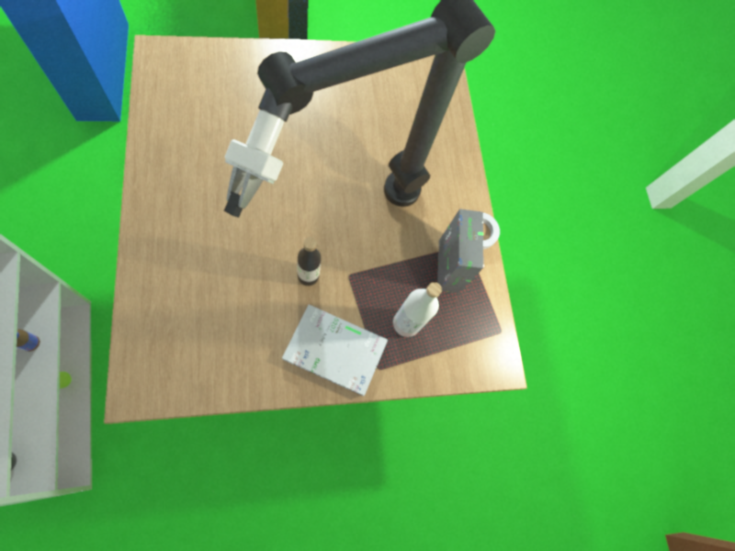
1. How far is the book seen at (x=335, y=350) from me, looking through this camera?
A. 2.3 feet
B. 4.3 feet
B
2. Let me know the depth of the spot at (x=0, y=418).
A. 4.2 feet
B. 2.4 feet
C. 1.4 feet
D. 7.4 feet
A
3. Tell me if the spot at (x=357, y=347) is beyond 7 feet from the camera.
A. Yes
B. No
B
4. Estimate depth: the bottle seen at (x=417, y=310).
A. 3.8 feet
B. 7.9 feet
A
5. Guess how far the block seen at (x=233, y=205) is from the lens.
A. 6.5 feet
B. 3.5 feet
B
